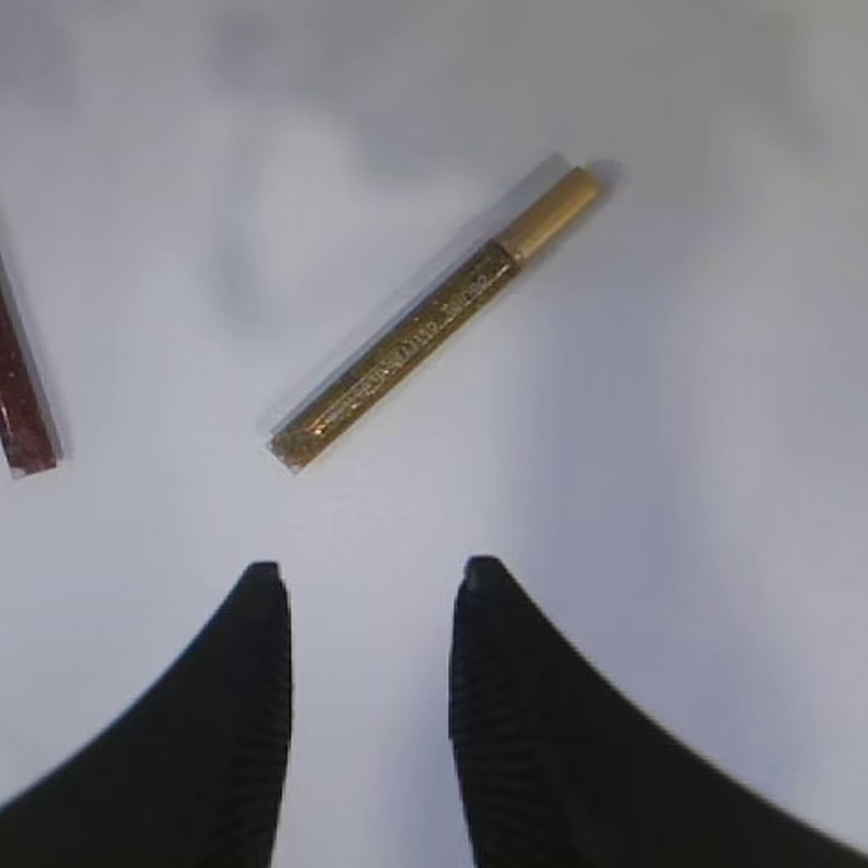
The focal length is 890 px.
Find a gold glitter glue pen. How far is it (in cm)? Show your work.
Location: (492, 266)
Endpoints: (279, 458), (591, 176)
Size in pixels = √((591 - 279)² + (458 - 176)²) = 421 px
Physical size ≈ 13.1 cm
Distance = focal length × physical size / size in pixels = 890 × 13.1 / 421 = 27.7 cm
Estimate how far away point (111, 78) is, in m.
0.276
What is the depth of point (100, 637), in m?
0.316
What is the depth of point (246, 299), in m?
0.288
